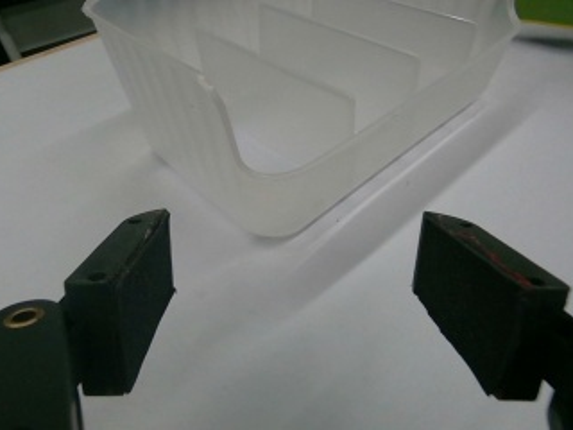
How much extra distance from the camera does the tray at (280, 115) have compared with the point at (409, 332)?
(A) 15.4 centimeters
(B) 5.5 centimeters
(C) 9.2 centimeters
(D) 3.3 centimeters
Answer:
(B)
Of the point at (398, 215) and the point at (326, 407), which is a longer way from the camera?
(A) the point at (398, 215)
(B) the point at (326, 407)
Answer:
(A)
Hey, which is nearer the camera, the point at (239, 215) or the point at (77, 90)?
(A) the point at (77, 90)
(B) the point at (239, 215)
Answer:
(B)
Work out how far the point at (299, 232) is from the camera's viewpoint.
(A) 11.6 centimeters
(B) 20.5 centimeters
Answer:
(B)
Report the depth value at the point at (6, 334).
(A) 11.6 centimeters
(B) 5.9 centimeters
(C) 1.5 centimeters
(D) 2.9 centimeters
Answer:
(B)
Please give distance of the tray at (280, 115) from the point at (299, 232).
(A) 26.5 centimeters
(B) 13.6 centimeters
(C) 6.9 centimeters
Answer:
(C)
